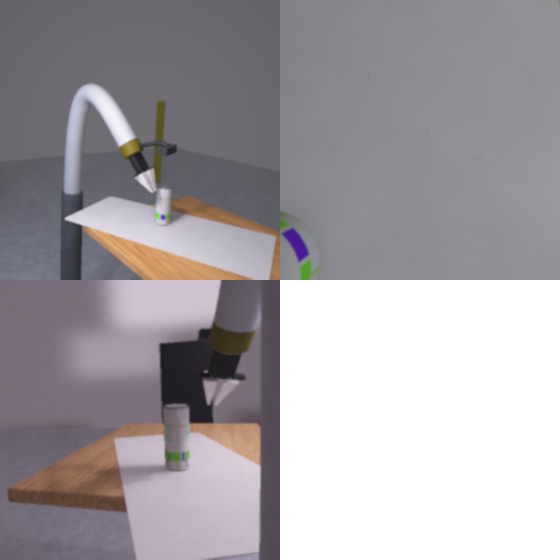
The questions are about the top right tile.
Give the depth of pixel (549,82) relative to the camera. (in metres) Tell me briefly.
The camera is separated from pixel (549,82) by 0.262 m.

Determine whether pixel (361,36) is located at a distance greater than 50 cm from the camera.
no

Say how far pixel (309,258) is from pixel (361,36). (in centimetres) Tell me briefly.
The distance separating pixel (309,258) and pixel (361,36) is roughly 11.7 cm.

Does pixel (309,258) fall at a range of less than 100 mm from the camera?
no

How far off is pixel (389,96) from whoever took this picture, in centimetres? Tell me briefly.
Pixel (389,96) has a depth from the camera of 26.5 cm.

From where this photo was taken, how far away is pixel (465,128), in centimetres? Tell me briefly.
In this image, the depth of pixel (465,128) is roughly 26.3 cm.

